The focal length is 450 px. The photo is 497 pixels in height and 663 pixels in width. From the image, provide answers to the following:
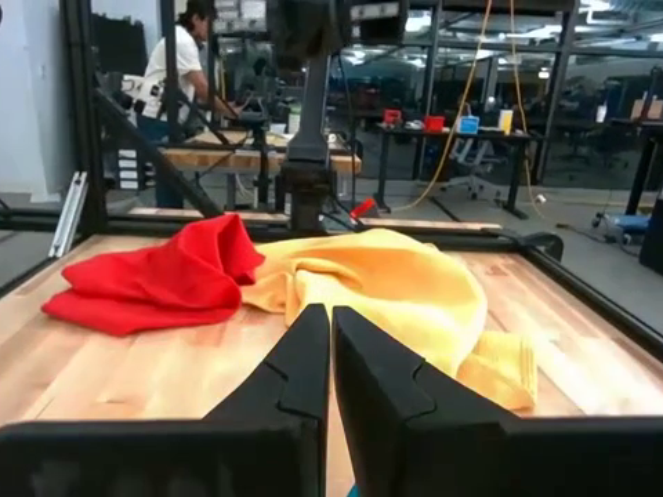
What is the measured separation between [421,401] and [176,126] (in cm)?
225.4

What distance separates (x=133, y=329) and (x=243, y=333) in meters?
0.115

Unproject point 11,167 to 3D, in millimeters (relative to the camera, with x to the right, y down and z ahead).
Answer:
(-2853, -721, 3774)

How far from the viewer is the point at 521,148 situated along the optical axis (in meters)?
4.772

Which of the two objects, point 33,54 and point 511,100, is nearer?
point 33,54

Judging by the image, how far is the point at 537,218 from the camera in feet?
14.981

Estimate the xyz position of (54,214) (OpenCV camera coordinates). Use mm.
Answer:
(-499, -61, 771)

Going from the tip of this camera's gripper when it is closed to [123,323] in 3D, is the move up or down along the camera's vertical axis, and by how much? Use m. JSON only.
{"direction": "down", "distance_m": 0.061}

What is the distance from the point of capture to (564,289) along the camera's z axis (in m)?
0.654

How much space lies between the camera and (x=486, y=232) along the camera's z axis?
83.7 cm

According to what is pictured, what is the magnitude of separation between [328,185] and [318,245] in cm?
14.6

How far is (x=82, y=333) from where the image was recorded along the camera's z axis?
0.449m

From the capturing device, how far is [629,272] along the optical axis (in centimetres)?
333.4

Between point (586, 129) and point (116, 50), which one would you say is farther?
point (586, 129)

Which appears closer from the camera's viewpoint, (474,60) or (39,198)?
(39,198)

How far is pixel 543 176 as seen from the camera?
511.1 cm

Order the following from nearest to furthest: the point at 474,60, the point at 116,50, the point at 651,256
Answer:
the point at 651,256 < the point at 116,50 < the point at 474,60

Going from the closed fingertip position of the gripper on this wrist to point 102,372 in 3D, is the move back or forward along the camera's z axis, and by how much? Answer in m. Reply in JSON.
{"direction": "forward", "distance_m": 0.285}

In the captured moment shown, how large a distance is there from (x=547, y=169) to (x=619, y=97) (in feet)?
3.053

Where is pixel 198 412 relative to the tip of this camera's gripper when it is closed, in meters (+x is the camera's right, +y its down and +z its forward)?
(-0.111, 0.115, 0.249)

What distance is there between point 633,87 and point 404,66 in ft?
7.479

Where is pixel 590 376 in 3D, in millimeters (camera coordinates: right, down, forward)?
(252, 125, 457)

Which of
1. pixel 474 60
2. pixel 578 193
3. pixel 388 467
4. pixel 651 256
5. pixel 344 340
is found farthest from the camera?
pixel 578 193

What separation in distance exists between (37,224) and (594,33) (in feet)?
17.647

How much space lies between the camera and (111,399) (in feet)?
1.184

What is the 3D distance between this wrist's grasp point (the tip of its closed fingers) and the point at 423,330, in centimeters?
35.4

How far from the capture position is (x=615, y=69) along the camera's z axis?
4.680m
